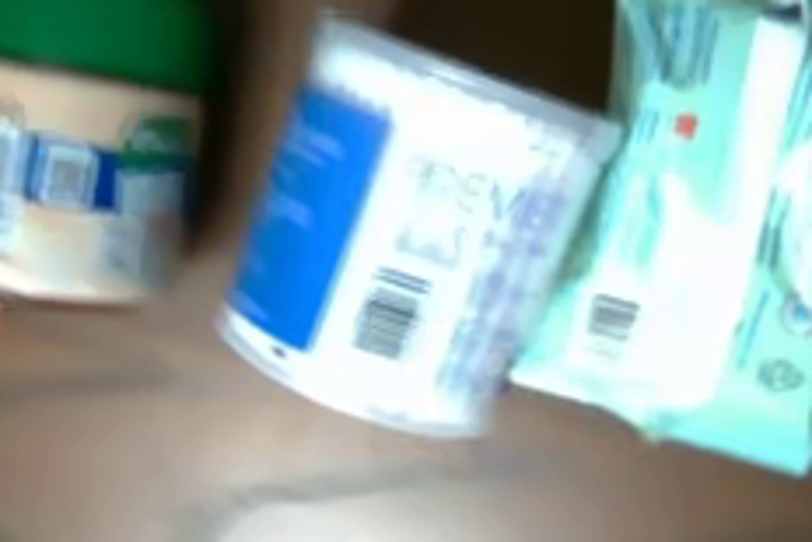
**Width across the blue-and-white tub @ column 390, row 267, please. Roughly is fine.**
7 centimeters

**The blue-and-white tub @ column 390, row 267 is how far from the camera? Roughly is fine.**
25 centimeters

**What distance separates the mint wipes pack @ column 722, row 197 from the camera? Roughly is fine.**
28 centimeters

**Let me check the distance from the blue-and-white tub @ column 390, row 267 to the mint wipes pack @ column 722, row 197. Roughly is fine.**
9 centimeters

